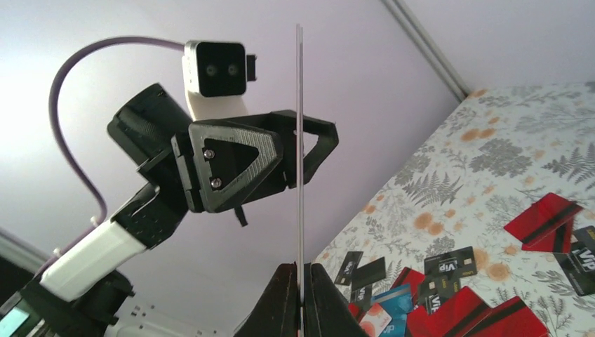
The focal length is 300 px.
What is the real-world size of the black VIP credit card at (x=453, y=263) at its longest?
It's 3.2 inches long.
Width across the black VIP credit card at (x=453, y=263), please.
Around 1.6 inches across.
